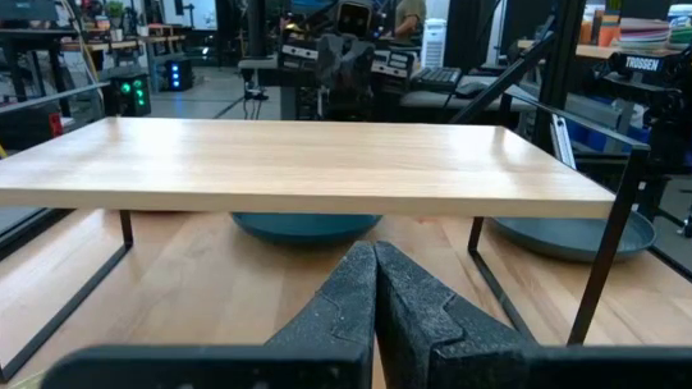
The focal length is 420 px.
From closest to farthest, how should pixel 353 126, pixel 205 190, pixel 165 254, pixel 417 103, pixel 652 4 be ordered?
pixel 205 190 < pixel 353 126 < pixel 165 254 < pixel 417 103 < pixel 652 4

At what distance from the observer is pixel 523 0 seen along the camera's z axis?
14.014 feet

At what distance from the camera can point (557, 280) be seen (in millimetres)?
415

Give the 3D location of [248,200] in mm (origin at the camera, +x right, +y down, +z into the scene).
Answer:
(-56, 3, 238)

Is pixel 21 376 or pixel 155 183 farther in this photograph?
pixel 21 376

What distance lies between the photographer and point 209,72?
192.63 inches

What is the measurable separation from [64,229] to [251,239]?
0.757ft

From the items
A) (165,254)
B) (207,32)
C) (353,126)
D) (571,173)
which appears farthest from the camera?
(207,32)

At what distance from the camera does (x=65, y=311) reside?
0.351m

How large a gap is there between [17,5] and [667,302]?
14.274 ft

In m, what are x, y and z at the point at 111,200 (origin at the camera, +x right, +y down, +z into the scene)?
(-0.135, 0.003, 0.235)

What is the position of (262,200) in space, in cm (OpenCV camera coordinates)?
(-4.8, 0.3, 23.8)

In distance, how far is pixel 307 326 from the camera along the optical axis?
0.064 metres

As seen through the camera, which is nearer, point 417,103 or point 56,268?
point 56,268

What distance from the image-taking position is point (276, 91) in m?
1.213

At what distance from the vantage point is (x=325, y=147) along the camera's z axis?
12.87 inches

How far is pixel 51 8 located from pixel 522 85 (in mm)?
3967

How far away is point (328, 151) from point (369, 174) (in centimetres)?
5.6

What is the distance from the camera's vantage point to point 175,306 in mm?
366

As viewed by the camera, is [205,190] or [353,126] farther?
[353,126]

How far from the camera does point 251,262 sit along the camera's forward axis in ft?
1.431

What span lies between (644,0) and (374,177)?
3.481m

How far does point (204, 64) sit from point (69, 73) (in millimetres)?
1431
